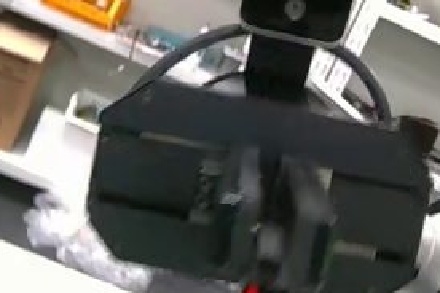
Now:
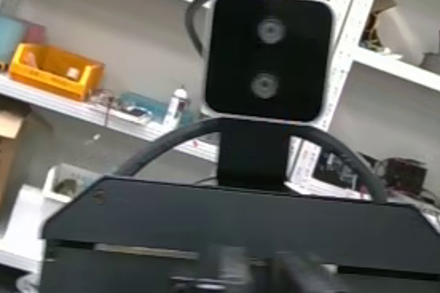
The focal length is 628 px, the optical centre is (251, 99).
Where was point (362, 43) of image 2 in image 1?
[391, 0]
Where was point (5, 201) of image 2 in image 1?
[28, 121]
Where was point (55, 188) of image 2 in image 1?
[76, 113]
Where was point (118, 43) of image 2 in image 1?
out of view
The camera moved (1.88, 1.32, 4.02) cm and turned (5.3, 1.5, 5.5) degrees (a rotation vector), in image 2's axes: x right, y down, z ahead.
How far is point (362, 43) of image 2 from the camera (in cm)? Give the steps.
Match in image 1: (391, 0)
Lens distortion: small
With the camera's turn undone = (391, 0) rotated by (-5.3, -1.5, -5.5) degrees = (365, 47)
Disparity in y = 47 − 43 = 4 px, too small to triangulate
Depth by eye ≈ 268.9 cm
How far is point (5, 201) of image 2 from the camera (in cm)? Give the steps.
Match in image 1: (28, 121)
Lens distortion: small
With the camera's turn undone = (28, 121) rotated by (-5.3, -1.5, -5.5) degrees = (13, 203)
Disparity in x = 13 − 5 = 8 px, too small to triangulate
Depth by eye ≈ 259.3 cm
